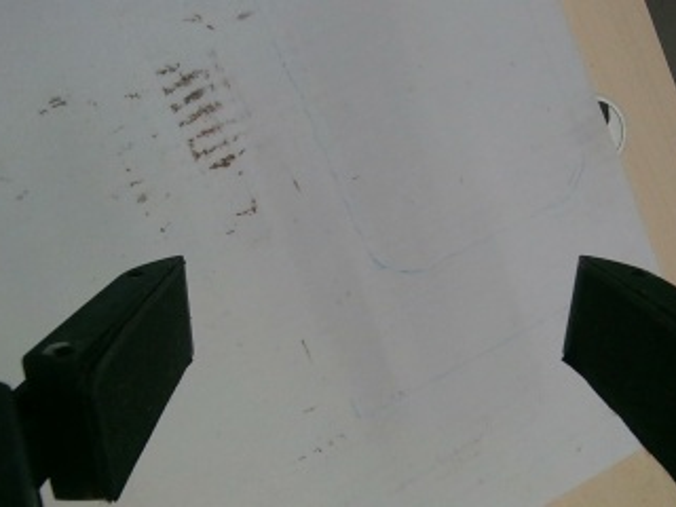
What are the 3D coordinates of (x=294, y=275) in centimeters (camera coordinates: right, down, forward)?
(-2.8, 1.4, 29.7)

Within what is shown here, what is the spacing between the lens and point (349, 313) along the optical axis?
11.94 inches

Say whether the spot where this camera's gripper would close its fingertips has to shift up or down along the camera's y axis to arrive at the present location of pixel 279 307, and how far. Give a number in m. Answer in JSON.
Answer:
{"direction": "down", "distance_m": 0.028}

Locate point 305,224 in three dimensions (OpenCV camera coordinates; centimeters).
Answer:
(-2.1, -1.8, 29.8)

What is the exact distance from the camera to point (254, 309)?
0.961 feet

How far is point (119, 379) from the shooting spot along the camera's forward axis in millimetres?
71

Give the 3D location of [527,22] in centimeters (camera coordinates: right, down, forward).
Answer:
(13.3, -16.3, 32.3)

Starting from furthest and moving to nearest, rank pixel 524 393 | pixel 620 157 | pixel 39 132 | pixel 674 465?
pixel 620 157, pixel 524 393, pixel 39 132, pixel 674 465

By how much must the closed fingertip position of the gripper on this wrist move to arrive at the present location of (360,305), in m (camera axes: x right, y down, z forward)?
(0.007, 0.028, 0.192)

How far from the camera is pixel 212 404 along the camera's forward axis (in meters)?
0.290

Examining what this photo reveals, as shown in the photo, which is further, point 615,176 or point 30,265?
point 615,176

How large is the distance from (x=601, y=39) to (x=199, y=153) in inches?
12.00

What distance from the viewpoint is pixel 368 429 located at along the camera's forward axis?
12.08 inches

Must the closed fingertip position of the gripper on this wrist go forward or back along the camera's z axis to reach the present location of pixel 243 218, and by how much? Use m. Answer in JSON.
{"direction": "forward", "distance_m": 0.178}

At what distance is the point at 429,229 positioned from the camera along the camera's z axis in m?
0.312

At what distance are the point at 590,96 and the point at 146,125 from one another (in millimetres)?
307

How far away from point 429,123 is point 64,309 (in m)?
0.260

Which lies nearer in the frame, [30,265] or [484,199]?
[30,265]

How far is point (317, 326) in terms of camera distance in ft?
0.985

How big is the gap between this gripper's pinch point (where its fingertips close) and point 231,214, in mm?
195

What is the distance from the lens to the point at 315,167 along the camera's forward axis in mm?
298

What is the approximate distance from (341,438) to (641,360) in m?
0.255

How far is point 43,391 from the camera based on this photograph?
63mm

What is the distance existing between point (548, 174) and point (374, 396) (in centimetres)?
19.7

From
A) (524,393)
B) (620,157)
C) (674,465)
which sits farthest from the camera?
(620,157)

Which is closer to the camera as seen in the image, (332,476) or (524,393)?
(332,476)

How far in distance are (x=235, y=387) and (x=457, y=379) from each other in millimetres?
150
